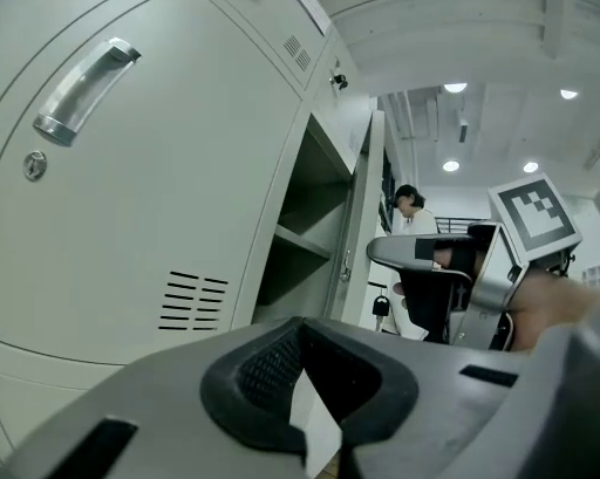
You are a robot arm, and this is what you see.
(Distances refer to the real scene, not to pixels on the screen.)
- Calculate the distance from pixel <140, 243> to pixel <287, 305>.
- 48.2 centimeters
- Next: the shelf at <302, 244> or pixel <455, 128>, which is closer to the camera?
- the shelf at <302, 244>
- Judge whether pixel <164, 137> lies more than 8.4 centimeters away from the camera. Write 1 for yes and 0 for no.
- 1
